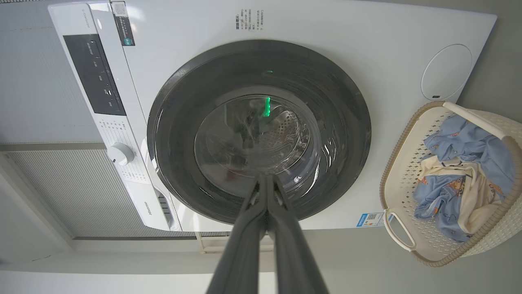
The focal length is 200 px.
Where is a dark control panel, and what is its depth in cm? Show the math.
Pixel: (92, 73)
Edge pixels: (80, 34), (111, 114)
Size in pixels = √((111 − 80)² + (114 − 34)²) = 86 px
Real size ≈ 14.6 cm
Depth = focal length × real size ÷ size in pixels = 200 × 14.6 ÷ 86 = 34.0 cm
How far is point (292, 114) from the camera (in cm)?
44.7
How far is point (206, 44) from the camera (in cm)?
34.1
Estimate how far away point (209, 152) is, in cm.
48.7
